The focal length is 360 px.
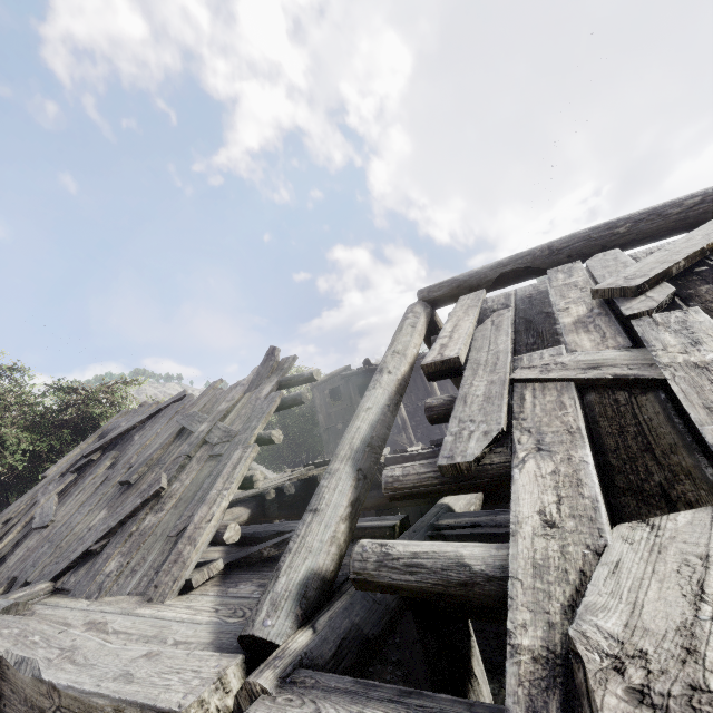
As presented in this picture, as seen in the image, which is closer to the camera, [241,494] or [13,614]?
[13,614]

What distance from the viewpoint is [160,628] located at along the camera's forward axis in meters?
2.92

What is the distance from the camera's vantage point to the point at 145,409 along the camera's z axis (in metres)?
9.46

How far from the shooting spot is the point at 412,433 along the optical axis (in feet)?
65.0

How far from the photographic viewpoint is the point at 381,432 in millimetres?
3584

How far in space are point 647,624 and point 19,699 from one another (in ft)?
13.7

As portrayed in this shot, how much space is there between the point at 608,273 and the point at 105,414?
56.4ft

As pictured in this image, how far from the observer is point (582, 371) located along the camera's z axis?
231 centimetres

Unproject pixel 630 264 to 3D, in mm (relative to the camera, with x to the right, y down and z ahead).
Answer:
(2751, -924, 3586)

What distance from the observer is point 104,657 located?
2537mm

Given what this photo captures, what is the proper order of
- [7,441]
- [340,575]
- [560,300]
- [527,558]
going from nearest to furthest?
[527,558] → [340,575] → [560,300] → [7,441]

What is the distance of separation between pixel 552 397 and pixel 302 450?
24345 millimetres

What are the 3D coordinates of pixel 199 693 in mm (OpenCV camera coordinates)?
(-799, 1721, 1820)

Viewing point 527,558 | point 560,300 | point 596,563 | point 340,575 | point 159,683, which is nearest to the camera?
point 596,563

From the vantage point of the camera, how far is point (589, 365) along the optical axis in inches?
91.8

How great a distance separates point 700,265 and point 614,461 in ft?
8.31

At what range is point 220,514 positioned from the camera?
13.7ft

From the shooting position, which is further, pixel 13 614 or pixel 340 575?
pixel 13 614

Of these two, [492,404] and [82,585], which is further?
[82,585]

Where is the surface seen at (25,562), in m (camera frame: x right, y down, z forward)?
(-5.32, 3.30, 5.73)

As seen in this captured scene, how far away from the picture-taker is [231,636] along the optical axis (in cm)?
250

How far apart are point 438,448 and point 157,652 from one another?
349 inches

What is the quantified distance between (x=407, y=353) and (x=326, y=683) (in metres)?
3.58
